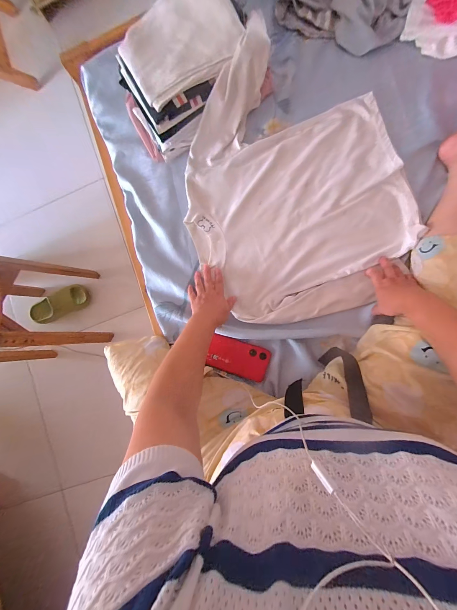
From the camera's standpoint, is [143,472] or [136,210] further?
[136,210]

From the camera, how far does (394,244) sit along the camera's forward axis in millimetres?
554

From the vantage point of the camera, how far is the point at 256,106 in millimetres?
595

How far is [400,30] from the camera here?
22.17 inches

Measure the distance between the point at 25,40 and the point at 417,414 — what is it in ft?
7.01

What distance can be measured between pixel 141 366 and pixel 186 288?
0.21m

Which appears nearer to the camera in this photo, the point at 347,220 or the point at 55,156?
the point at 347,220

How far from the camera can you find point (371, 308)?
551mm

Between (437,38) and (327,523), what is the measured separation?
91.6 cm

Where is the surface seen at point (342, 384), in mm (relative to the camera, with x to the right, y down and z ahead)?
(218, 153, 474)

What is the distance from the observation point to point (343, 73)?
59.2cm

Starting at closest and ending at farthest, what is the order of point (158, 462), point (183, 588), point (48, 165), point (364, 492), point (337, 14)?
1. point (183, 588)
2. point (364, 492)
3. point (158, 462)
4. point (337, 14)
5. point (48, 165)

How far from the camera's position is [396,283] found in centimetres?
47.5

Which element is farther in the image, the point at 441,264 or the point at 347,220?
the point at 347,220

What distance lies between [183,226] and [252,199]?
0.18 m

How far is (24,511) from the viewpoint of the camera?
37.55 inches

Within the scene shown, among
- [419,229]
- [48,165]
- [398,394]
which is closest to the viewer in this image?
[398,394]

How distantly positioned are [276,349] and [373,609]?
0.43 meters

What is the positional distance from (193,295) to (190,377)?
0.24 meters

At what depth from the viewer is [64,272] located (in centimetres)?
96.5

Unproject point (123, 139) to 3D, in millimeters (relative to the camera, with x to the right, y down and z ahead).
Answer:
(-284, -446, 667)

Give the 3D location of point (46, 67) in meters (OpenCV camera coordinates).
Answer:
(-0.942, -1.228, 1.281)

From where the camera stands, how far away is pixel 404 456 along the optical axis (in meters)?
0.24
